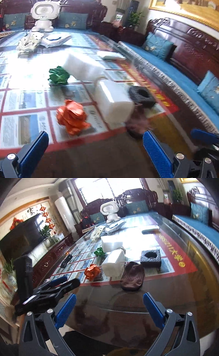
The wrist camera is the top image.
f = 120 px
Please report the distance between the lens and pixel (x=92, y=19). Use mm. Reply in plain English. Measured from the camera, pixel (x=92, y=19) is 1941 millimetres away.
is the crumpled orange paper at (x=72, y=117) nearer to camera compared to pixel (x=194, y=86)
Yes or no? yes
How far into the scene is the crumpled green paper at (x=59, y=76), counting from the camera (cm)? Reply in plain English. The crumpled green paper at (x=59, y=76) appears at a camera distance of 26.3 centimetres.
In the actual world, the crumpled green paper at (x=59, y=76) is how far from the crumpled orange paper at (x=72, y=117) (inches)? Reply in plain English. The 3D distance between the crumpled green paper at (x=59, y=76) and the crumpled orange paper at (x=72, y=117) comes to 5.2 inches.
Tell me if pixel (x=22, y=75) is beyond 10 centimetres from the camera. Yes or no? yes
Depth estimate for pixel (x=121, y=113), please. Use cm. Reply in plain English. The depth of pixel (x=121, y=113) is 20.7 centimetres.
